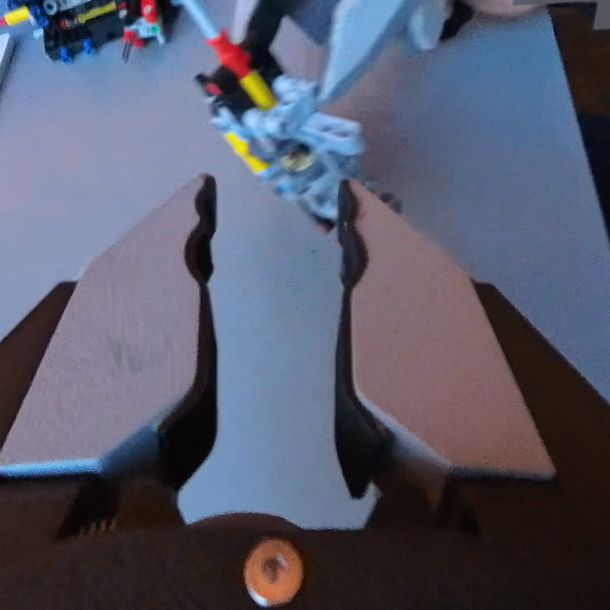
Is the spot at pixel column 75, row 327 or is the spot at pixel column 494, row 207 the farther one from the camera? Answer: My answer is the spot at pixel column 494, row 207.
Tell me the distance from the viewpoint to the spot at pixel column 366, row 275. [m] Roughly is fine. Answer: Approximately 0.10 m.
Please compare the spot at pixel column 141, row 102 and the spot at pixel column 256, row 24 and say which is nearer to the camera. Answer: The spot at pixel column 256, row 24 is nearer.
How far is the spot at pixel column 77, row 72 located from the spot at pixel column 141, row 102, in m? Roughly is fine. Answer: ~0.06 m
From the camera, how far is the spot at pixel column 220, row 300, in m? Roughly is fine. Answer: Around 0.23 m.
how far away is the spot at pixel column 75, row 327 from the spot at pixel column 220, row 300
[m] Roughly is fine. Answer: Close to 0.15 m.
